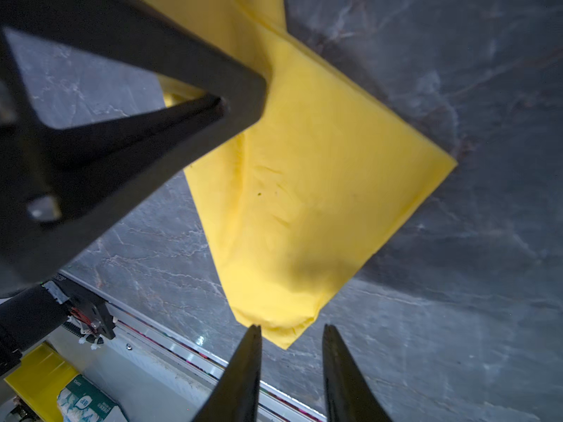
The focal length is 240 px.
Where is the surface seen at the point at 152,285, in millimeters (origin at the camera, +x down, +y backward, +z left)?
(62, -217, 114)

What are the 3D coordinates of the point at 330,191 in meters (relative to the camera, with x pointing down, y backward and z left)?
(-0.007, -0.090, -0.019)

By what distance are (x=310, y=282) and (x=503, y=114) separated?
3.41 inches

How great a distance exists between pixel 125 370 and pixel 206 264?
0.364 meters

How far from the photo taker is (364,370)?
13.8cm

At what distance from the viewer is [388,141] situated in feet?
0.252

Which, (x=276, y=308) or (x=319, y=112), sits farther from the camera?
(x=276, y=308)

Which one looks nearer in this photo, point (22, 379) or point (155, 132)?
point (155, 132)

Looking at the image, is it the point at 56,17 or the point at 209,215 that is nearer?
the point at 56,17

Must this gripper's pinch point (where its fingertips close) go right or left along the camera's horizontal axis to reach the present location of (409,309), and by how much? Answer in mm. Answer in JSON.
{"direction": "right", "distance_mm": 55}

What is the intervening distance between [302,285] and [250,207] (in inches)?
1.60

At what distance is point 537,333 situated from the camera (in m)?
0.085

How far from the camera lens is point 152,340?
280 mm

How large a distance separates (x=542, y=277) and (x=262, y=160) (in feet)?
0.345

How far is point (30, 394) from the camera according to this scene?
1.813 feet

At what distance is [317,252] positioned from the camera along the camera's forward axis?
0.102 metres

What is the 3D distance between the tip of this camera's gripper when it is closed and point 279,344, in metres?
0.041

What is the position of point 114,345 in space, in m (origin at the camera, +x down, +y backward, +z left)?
(0.181, -0.357, 0.240)

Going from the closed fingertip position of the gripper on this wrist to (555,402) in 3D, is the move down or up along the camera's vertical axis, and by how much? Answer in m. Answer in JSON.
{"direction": "down", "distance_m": 0.025}

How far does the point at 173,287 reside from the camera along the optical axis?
0.658 ft

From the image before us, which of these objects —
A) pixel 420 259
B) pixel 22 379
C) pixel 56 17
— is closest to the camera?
pixel 56 17

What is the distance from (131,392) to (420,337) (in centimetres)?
54.1

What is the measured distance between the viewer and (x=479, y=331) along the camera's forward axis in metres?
0.095

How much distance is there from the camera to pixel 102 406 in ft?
1.801

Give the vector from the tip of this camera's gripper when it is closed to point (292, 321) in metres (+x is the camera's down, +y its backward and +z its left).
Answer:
(0.004, -0.024, -0.003)

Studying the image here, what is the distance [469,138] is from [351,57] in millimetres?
43

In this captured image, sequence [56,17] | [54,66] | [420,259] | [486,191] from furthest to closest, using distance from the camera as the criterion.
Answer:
[54,66], [420,259], [486,191], [56,17]
